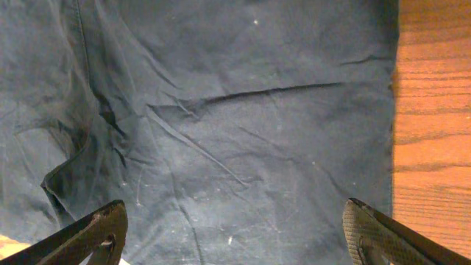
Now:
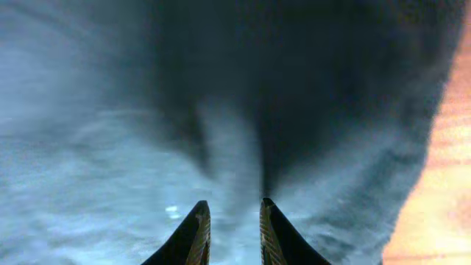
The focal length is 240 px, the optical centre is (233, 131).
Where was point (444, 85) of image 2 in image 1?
out of view
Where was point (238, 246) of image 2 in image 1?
out of view
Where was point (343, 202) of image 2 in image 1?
out of view
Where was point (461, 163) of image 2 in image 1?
out of view
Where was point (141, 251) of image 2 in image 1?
out of view
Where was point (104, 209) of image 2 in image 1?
out of view
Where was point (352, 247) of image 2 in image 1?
out of view
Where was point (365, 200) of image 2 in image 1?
out of view
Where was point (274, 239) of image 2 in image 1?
on the gripper
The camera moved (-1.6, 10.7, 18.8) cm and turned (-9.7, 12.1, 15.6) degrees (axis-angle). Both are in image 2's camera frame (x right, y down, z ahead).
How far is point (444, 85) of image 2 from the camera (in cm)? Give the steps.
Match in image 1: out of view, so can't triangulate
Depth ≈ 9.6 cm
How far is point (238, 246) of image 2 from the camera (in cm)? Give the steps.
Match in image 1: out of view, so can't triangulate
Depth ≈ 13.5 cm
